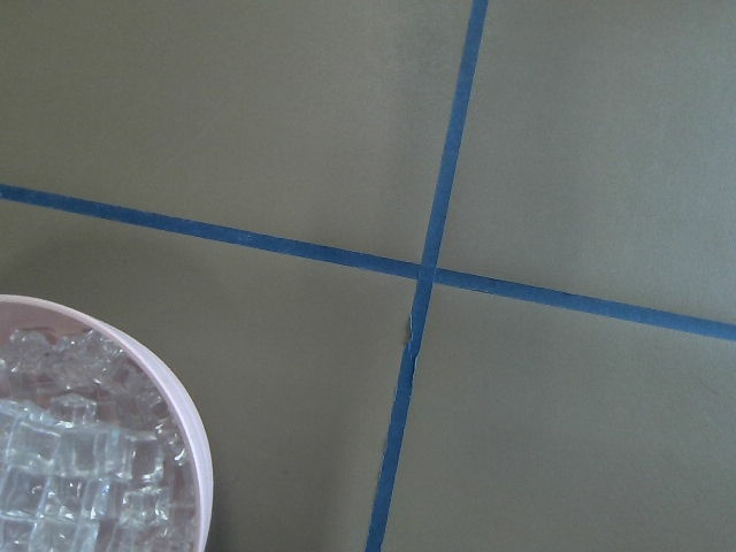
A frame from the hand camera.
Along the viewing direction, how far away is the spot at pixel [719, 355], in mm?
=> Around 330 millimeters.
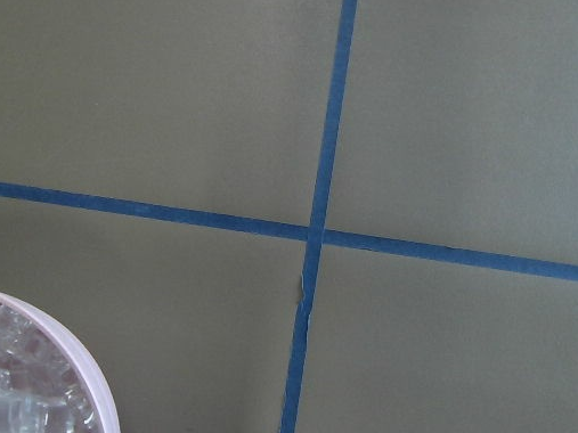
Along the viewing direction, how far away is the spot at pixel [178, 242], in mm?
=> Around 359 millimeters.
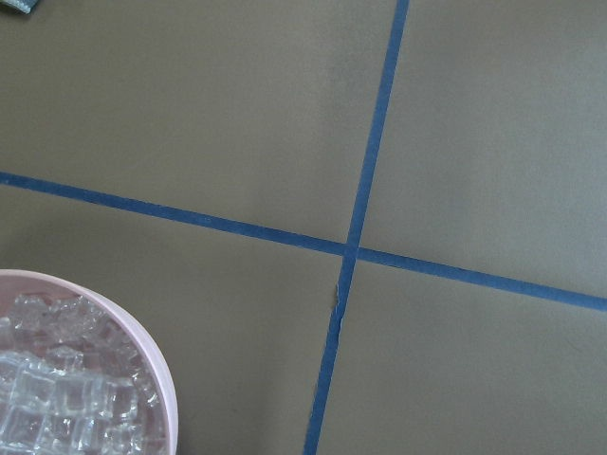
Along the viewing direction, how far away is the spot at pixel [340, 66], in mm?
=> Around 368 millimeters.
